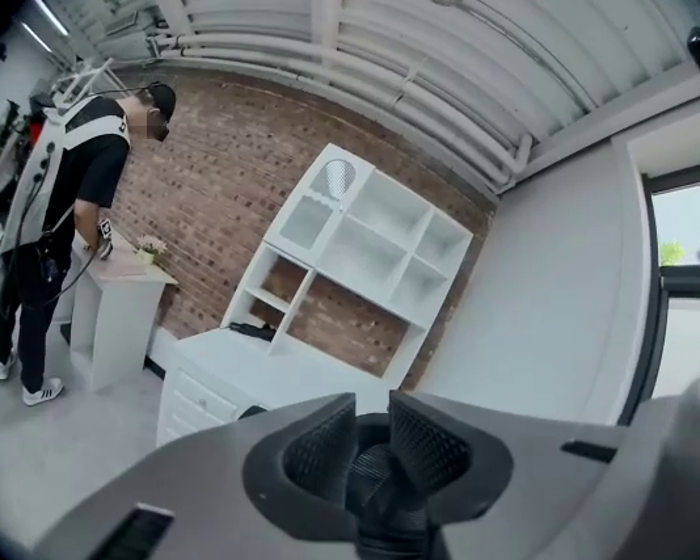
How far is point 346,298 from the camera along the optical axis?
1.28 m

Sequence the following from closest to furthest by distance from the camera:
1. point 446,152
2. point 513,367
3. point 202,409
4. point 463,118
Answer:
1. point 202,409
2. point 513,367
3. point 463,118
4. point 446,152

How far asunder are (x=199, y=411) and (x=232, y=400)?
16.5 cm

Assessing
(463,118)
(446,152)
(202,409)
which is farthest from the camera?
(446,152)

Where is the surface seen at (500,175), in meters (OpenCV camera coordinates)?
(1.045, -0.770, 1.104)

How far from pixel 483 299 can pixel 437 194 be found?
0.85 m

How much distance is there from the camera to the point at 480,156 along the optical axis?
109.2 centimetres

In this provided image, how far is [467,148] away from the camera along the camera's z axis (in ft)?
3.59

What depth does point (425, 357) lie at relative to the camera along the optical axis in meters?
1.30

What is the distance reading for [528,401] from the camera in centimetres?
51.2

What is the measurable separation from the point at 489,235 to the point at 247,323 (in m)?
1.83

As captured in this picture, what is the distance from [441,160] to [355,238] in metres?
1.02

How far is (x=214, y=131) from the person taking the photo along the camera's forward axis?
125.1cm

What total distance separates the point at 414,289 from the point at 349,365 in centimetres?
64.6

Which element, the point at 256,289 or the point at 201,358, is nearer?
the point at 201,358

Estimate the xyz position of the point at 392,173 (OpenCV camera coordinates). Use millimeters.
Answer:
(300, -783, 1347)

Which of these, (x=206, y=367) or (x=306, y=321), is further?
(x=306, y=321)

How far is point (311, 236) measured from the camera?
1000 millimetres

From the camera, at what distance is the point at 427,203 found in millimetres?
1043

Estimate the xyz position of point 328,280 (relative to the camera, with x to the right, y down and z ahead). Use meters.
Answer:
(-0.139, 0.000, 1.275)

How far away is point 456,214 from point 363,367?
4.387 ft

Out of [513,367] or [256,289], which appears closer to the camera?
[513,367]

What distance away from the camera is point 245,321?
1.07 metres
